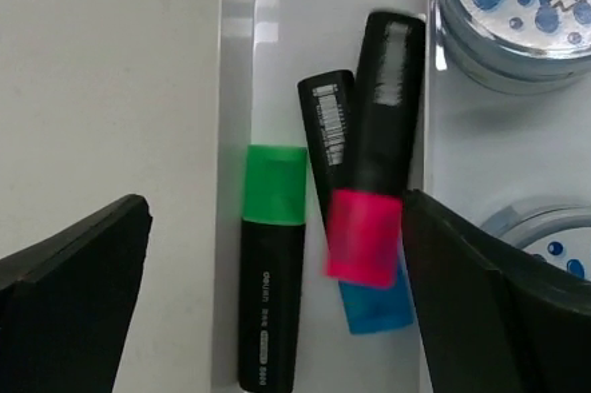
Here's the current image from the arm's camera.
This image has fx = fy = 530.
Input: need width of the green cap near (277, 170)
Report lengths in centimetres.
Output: Approx. 2.5 centimetres
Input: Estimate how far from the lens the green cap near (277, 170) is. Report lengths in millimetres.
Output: Approx. 217 millimetres
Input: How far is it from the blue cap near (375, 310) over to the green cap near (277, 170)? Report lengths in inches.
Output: Approx. 2.7 inches
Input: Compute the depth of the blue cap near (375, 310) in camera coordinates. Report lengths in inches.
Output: Approx. 8.3 inches
